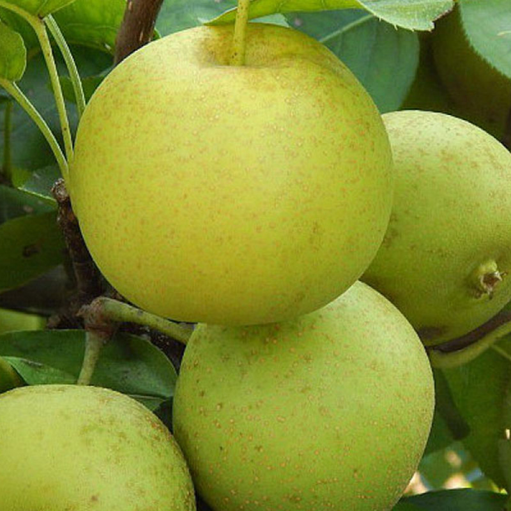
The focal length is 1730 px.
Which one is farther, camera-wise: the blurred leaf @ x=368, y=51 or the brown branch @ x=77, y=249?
The blurred leaf, I'd say.
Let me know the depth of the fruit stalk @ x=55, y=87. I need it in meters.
Approximately 0.467m.
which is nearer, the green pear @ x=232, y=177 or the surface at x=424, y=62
It looks like the green pear @ x=232, y=177 is nearer.
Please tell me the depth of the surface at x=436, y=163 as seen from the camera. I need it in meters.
Looks like 0.506m.
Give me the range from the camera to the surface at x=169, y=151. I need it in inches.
16.1in or so.
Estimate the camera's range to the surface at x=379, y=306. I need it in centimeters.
47.5cm from the camera.
